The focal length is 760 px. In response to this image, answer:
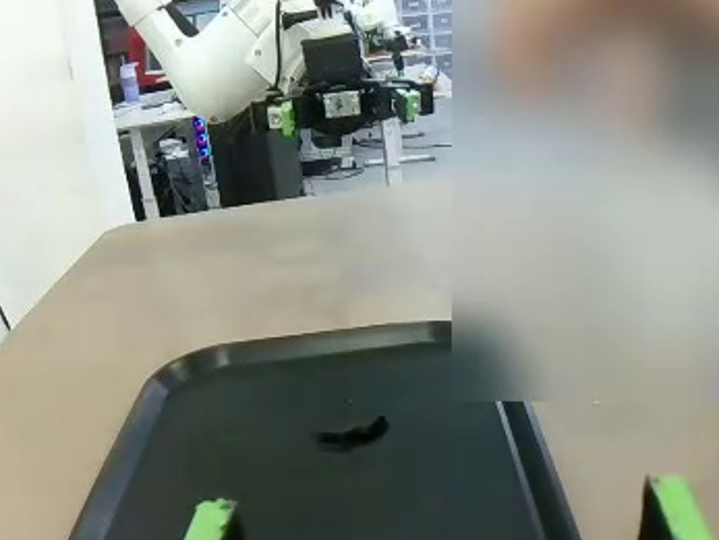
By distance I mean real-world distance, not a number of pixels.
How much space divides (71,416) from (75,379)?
0.065 metres

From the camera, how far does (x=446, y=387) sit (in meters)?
0.475

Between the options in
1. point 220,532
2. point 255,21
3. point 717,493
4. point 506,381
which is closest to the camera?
point 220,532

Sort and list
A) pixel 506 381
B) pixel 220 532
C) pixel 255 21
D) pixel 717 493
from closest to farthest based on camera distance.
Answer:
pixel 220 532, pixel 717 493, pixel 506 381, pixel 255 21

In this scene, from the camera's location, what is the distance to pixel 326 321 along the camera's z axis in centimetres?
60.7

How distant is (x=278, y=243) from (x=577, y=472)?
0.513 m

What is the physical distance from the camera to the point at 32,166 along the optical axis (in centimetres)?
185.4

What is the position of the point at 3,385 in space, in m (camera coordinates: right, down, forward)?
(-0.301, 0.098, 0.586)

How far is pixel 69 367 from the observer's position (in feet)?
1.969

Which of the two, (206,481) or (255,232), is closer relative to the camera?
(206,481)

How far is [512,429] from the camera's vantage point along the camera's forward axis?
0.418 meters

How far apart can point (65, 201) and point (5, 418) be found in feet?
4.879

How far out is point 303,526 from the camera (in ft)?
1.217

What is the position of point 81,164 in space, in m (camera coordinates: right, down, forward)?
(-0.723, -0.275, 1.868)

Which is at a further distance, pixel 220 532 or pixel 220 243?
pixel 220 243

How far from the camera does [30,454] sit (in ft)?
1.560

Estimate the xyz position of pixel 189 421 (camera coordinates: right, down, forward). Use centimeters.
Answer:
(-11.4, 10.1, 49.0)

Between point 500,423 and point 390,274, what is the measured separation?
27.4 centimetres

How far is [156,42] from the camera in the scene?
757mm

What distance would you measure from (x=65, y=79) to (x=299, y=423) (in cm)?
161.0

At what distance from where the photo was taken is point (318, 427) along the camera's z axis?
1.498ft

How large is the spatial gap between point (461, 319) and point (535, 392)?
102 millimetres

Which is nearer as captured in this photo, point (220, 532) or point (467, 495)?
point (220, 532)
